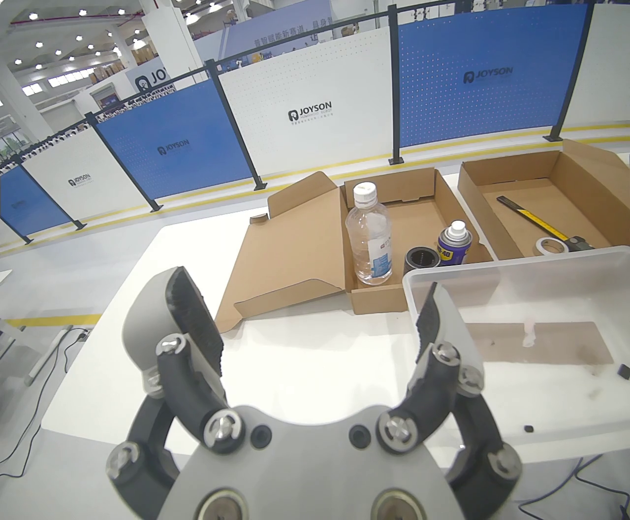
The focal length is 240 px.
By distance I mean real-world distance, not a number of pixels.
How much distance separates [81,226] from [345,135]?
402.9 centimetres

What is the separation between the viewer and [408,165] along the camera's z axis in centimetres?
225.8

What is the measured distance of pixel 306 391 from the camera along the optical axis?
0.339 meters

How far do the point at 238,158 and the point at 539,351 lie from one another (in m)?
2.806

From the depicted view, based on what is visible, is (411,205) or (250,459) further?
(411,205)

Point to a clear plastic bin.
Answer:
(517, 264)

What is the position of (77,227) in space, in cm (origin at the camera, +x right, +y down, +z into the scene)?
(-359.6, -66.2, 342.6)

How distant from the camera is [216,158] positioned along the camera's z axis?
2.541 m

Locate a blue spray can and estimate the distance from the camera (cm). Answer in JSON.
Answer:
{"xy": [453, 243], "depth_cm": 33.1}

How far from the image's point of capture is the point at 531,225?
0.431 meters

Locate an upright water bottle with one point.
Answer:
(369, 235)

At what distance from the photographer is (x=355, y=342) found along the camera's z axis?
1.212 feet

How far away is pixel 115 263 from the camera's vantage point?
239.1cm

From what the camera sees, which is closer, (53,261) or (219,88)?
(219,88)

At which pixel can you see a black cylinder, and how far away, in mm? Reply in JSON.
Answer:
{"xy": [421, 259], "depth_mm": 365}

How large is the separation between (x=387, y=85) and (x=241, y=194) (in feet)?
5.760

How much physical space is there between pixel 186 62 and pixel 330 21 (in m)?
1.338

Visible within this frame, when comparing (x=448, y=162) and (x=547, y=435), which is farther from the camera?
(x=448, y=162)

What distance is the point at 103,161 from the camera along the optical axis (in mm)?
2668

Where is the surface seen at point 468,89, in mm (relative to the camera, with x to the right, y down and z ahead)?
(1336, -1530, 1879)

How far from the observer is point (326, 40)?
179.7 cm
